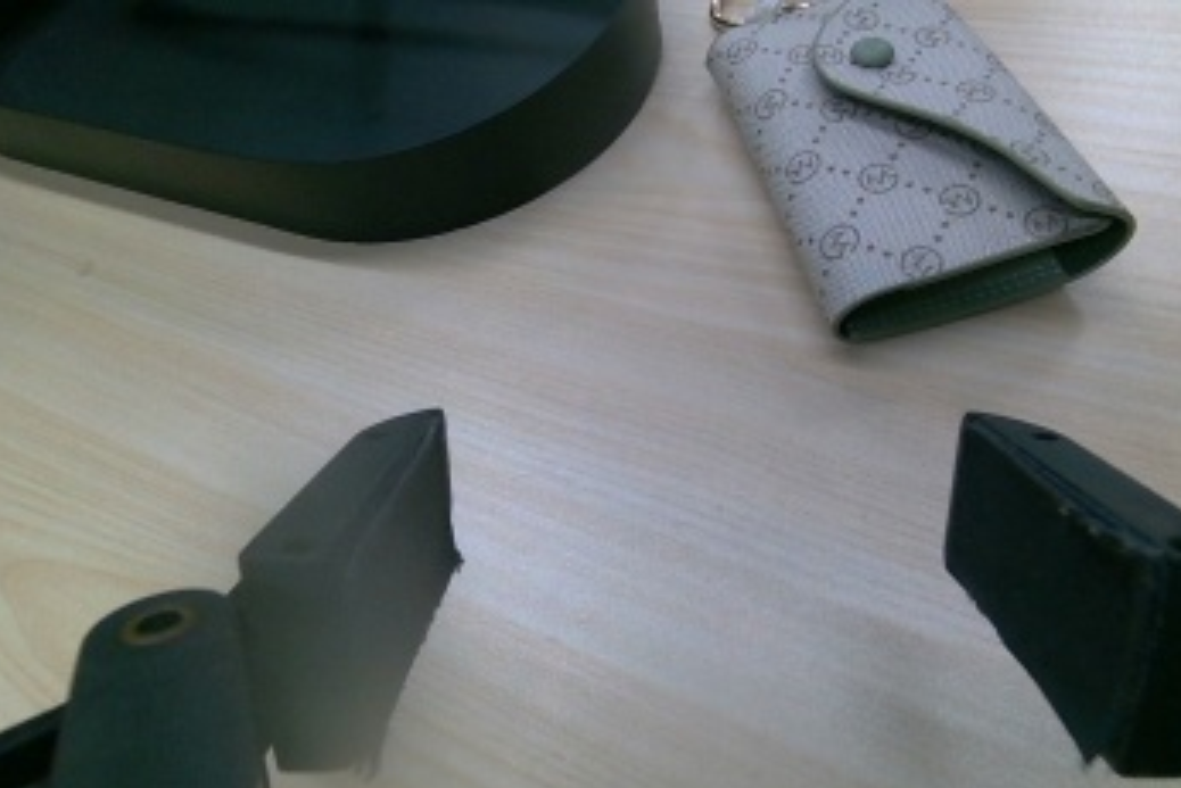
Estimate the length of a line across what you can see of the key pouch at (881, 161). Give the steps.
True span: about 6.0 cm
Edges: (779, 210), (1026, 93)
Span in the image = sqrt((1026 - 779)^2 + (210 - 93)^2) = 273 px
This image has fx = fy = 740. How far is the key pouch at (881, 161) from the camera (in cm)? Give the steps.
Depth = focal length * true span / span in the image = 740 * 6.0 / 273 = 16.3 cm
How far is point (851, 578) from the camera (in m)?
0.140
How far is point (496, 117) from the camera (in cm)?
18.3
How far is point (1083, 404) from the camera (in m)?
0.151
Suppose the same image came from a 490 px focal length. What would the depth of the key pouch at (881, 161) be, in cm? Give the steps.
Depth = focal length * true span / span in the image = 490 * 6.0 / 273 = 10.8 cm
